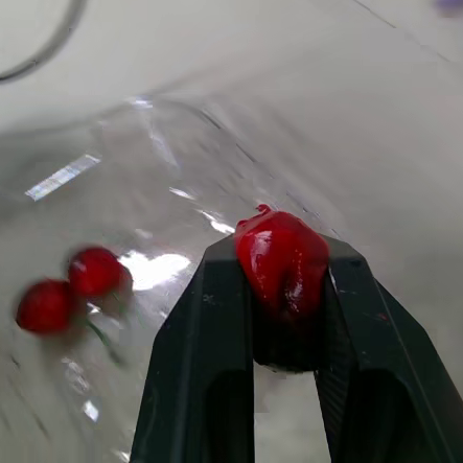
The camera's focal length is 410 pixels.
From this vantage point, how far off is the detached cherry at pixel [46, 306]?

0.22 metres.

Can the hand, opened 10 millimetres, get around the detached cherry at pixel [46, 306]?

No.

